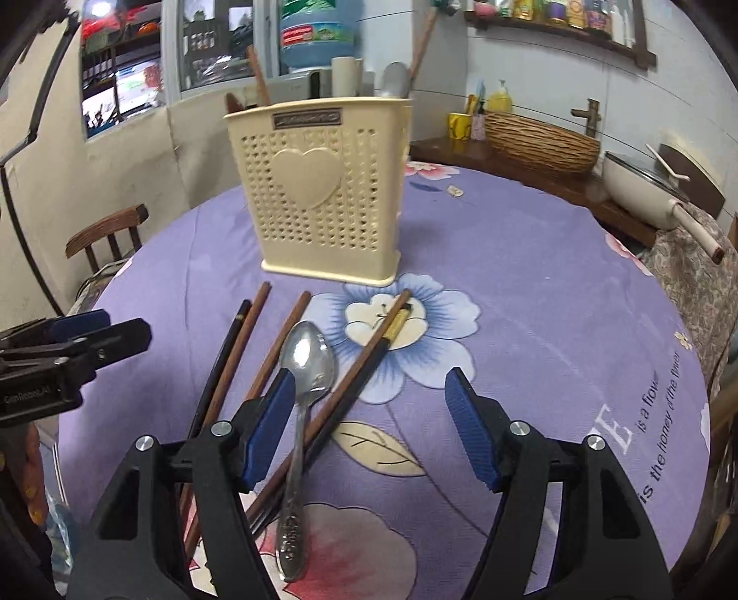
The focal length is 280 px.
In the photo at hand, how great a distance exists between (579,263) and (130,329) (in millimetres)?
414

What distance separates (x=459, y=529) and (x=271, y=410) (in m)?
0.11

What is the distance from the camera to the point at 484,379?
0.17 meters

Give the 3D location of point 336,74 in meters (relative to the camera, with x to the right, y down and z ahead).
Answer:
(-0.092, -0.636, 0.620)

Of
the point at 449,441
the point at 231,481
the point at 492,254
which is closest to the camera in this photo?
the point at 231,481

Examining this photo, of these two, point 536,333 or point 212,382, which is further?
point 536,333

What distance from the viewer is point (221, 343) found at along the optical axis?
0.653 feet

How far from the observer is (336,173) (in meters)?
0.19

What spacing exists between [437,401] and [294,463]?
0.09 meters

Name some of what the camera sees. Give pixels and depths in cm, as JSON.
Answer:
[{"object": "patterned handle", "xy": [302, 416], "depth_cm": 15.5}, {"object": "raised heart", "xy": [323, 194], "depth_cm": 20.2}, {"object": "round worktop", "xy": [531, 286], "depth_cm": 24.2}]

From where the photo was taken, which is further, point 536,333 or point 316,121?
point 536,333

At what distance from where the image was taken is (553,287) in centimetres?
23.9

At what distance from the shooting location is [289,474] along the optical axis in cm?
12.5

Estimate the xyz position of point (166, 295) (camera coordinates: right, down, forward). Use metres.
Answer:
(-0.213, -0.003, 0.243)

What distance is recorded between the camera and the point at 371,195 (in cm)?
19.6

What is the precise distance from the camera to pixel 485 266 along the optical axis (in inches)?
10.65

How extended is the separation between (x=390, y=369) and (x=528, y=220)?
1.052 feet

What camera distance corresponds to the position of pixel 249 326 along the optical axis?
0.21 metres
